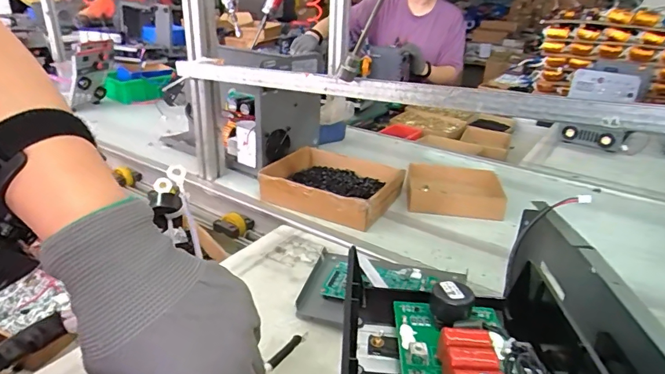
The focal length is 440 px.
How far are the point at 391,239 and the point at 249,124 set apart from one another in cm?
39.4

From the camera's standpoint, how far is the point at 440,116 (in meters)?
1.57

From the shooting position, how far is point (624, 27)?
144.7 centimetres

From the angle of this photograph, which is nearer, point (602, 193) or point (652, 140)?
point (602, 193)

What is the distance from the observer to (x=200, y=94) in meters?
0.83

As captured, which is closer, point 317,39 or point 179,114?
point 179,114

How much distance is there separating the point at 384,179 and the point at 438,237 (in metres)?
0.18

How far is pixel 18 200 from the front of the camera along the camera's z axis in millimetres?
234

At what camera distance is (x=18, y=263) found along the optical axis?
26.2 centimetres

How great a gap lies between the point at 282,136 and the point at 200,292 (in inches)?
27.66

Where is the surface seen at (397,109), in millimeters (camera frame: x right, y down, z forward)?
(243, -291, 1655)

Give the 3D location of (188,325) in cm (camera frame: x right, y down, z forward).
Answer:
(-7.4, 7.1, 22.7)

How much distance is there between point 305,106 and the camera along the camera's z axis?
946 mm

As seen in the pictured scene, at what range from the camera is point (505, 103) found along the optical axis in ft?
1.62

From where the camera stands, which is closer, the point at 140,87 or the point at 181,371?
the point at 181,371

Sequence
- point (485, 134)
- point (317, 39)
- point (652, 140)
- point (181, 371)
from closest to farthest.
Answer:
point (181, 371) → point (652, 140) → point (485, 134) → point (317, 39)

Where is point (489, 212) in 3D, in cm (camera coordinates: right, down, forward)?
(28.5, 4.6, 80.6)

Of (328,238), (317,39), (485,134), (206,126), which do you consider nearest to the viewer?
(328,238)

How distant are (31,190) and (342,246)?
0.51m

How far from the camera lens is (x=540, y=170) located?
1.05m

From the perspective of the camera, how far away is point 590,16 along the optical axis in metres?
1.58

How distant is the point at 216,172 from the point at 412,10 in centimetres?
131.8

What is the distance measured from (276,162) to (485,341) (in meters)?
0.64
